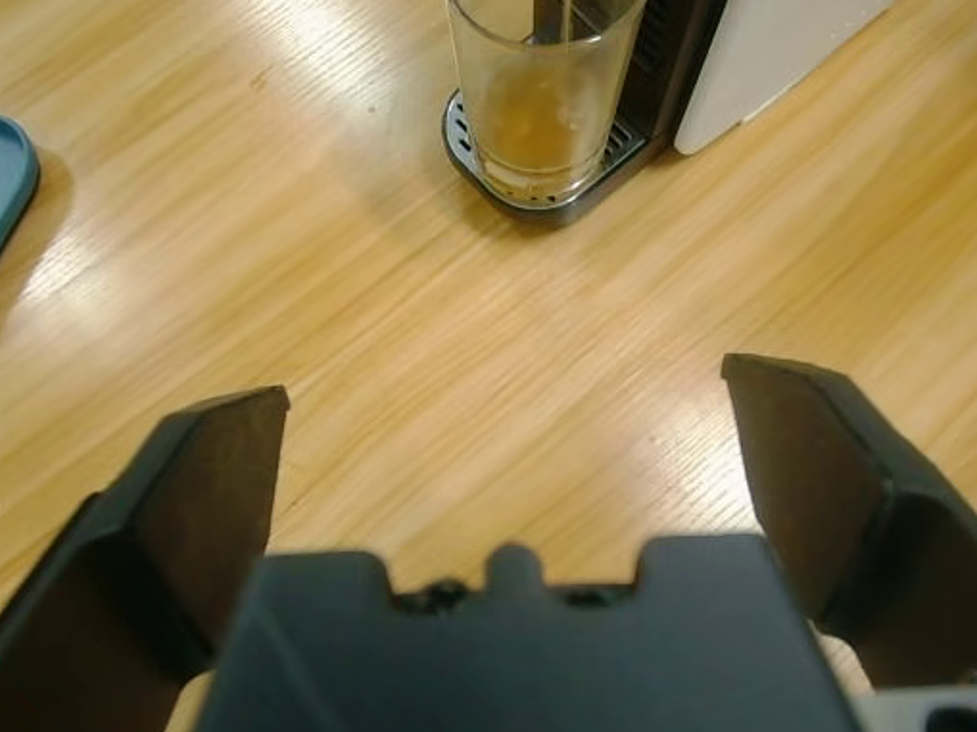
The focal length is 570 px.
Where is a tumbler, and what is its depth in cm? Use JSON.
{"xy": [544, 50], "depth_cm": 19.1}
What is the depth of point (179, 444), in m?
0.09
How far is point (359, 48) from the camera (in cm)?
31.4
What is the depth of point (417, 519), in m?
0.26
